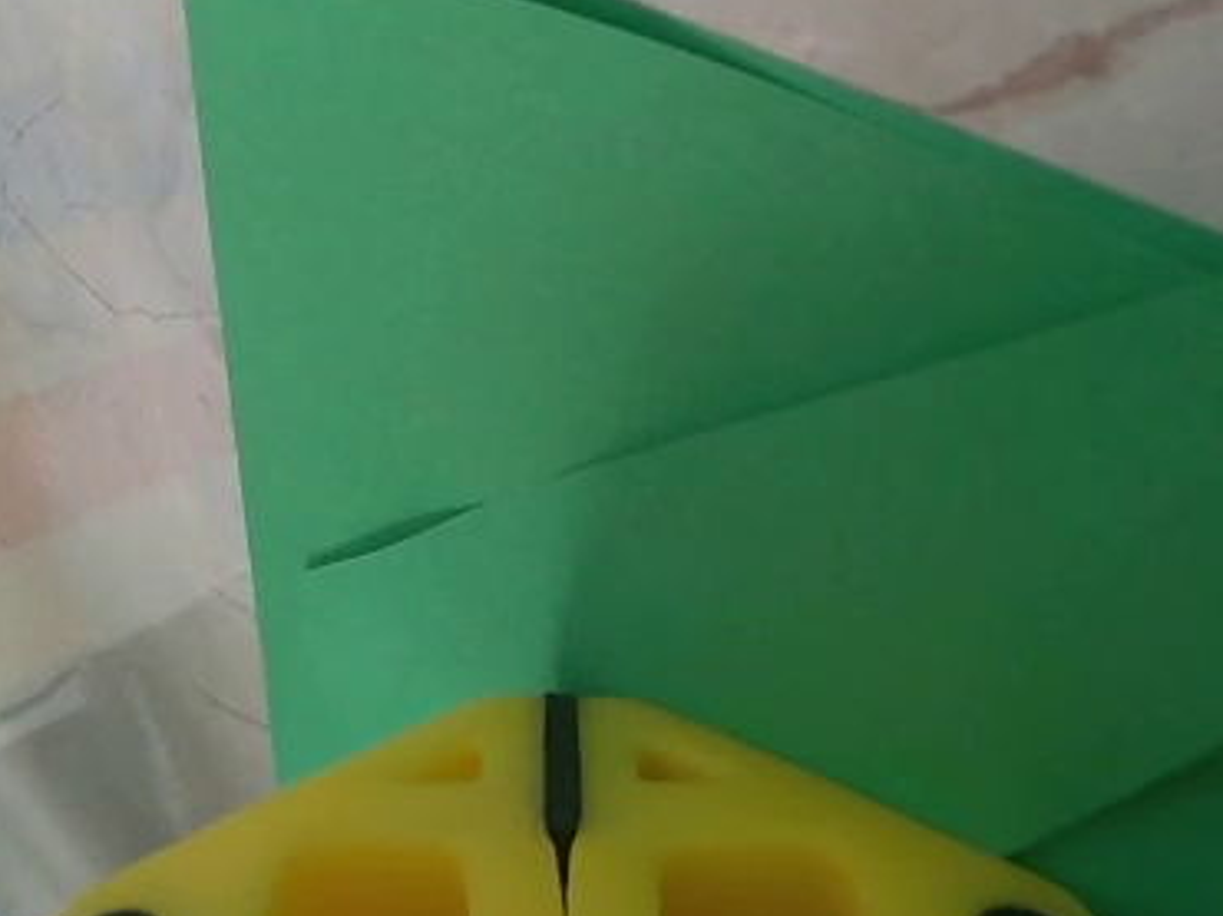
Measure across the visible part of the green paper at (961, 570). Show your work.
True size ≈ 2.5 cm
Endpoints: (903, 379), (1043, 838)
Apparent size = √((1043 - 903)² + (838 - 379)²) = 480 px
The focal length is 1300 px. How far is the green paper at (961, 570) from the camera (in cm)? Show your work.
Distance = focal length × true size / apparent size = 1300 × 2.5 / 480 = 6.8 cm
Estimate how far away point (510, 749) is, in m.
0.08
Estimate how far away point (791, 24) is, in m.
0.06
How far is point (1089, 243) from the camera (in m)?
0.05
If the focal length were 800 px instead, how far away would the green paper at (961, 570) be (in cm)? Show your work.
Distance = focal length × true size / apparent size = 800 × 2.5 / 480 = 4.2 cm
